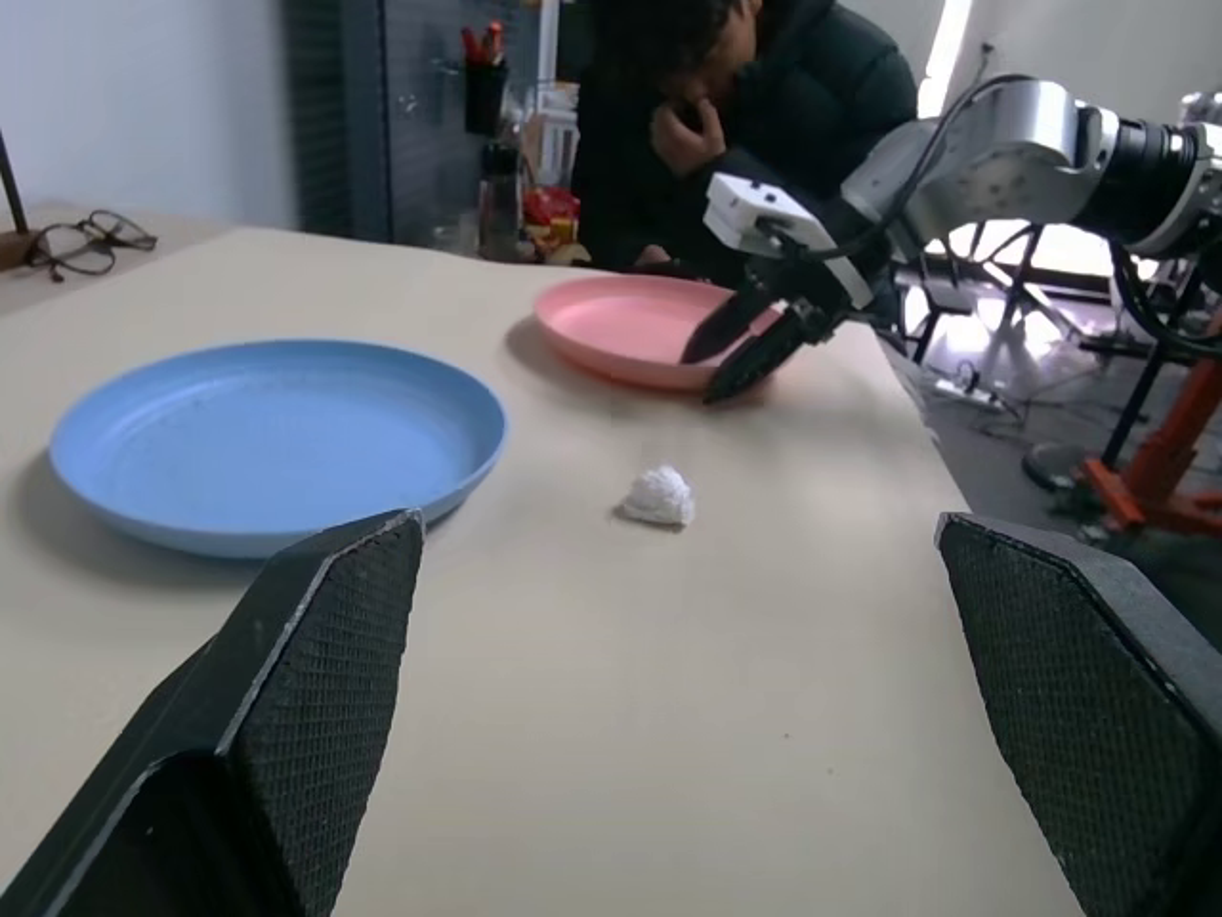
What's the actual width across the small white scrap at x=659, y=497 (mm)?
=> roughly 31 millimeters
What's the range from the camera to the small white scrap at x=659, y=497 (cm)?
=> About 34.1 centimeters from the camera.
